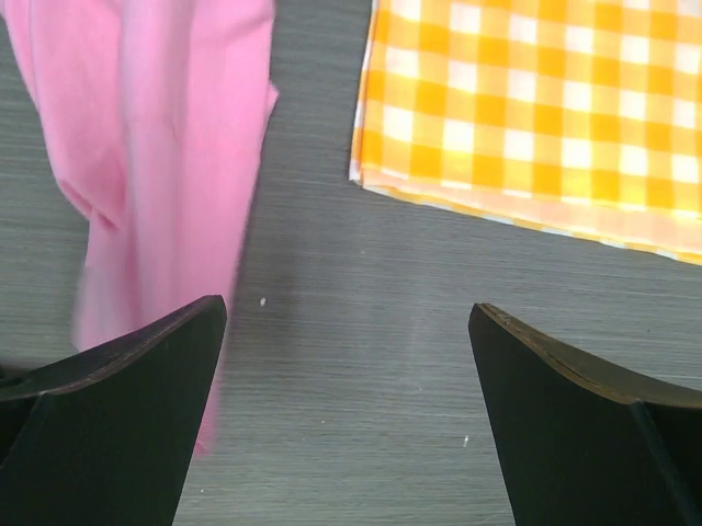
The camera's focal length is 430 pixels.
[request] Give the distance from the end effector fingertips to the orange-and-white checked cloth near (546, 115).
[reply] 29.8 cm, roughly.
